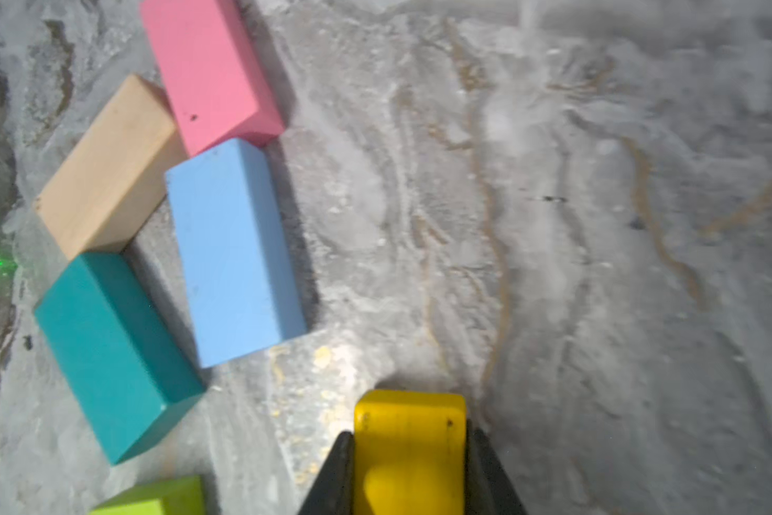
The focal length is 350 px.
Between the yellow wooden block at 408,499 and the plain wood rectangular block at 108,168, the distance is 13.1 centimetres.
From the camera's viewpoint, the closer of the teal rectangular block at 111,352 and the yellow wooden block at 408,499 is the yellow wooden block.
The object referred to as the teal rectangular block at 111,352 is roughly 6.1 centimetres long.
